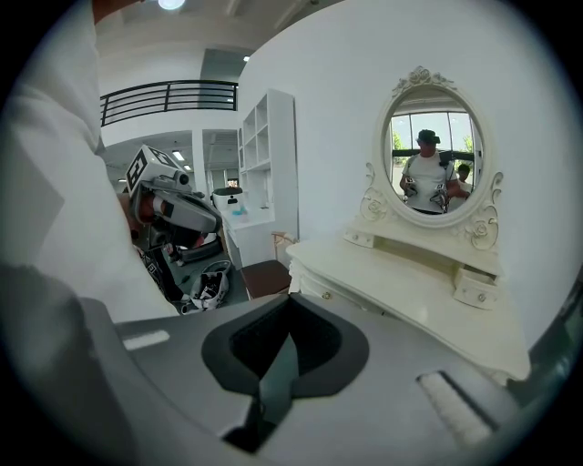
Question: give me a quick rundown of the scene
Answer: A white room seen through a fisheye lens, with a cream dressing table and ornate oval mirror on the right and a tall white shelf unit with a desk near the middle. On the left there's someone in white clothing close to the camera, another gripper-like device with a black-and-white marker, and a railing up above. The mirror reflects a person in a dark cap and a second person beside them.

Question: Distance of the vanity at pixel (410,283) from the lens? Use a full sentence.
Answer: The vanity at pixel (410,283) is at a depth of 36.1 cm.

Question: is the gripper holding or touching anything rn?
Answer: No, it doesn't look like it's holding or touching anything.

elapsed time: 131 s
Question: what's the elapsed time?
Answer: 131 s

